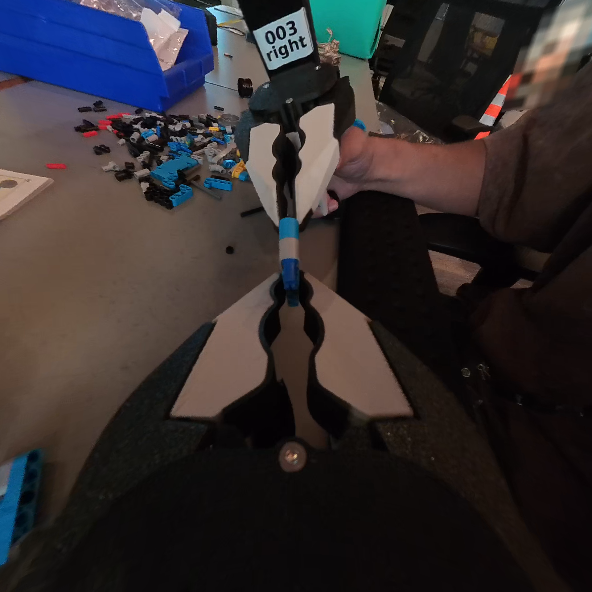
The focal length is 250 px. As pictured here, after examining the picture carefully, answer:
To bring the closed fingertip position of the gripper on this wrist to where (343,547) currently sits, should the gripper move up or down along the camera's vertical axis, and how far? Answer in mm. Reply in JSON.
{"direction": "down", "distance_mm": 55}

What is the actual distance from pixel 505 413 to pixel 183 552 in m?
0.30

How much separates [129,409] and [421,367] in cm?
8.3

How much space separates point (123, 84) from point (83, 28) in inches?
2.35

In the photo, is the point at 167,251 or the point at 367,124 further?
the point at 367,124

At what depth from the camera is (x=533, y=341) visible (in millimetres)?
235

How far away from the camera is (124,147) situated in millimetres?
321

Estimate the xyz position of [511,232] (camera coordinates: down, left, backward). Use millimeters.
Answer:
(-80, -271, -312)

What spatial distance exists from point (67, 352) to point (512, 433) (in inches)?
14.34

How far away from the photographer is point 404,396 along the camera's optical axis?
0.07 m

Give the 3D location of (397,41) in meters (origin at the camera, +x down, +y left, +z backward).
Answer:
(-2.474, -0.987, -2.414)

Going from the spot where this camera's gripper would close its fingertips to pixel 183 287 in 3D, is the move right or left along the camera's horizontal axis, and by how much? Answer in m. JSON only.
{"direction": "left", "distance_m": 0.096}

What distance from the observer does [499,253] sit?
1.085 feet

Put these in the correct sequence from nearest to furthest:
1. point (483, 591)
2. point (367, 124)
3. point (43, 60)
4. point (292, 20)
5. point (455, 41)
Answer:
point (483, 591), point (292, 20), point (43, 60), point (367, 124), point (455, 41)

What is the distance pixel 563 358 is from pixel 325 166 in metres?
0.25

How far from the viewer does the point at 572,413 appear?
0.20 meters

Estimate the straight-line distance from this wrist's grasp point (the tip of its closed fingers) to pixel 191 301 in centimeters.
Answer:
10.2

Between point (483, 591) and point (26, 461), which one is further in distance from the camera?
point (26, 461)

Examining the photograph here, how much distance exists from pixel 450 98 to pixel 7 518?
1.48 metres

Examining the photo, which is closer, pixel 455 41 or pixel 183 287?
pixel 183 287

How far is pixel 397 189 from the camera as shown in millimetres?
325

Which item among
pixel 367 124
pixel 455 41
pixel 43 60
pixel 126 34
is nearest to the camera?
pixel 126 34

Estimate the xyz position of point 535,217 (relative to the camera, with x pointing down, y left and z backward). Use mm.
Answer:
(-90, -276, -286)

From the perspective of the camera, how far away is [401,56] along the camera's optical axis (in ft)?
3.58

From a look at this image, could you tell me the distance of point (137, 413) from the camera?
0.06 meters

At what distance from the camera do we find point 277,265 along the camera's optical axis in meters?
0.25

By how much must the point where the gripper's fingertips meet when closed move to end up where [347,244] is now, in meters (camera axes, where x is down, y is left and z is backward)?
(-0.040, -0.054, -0.112)
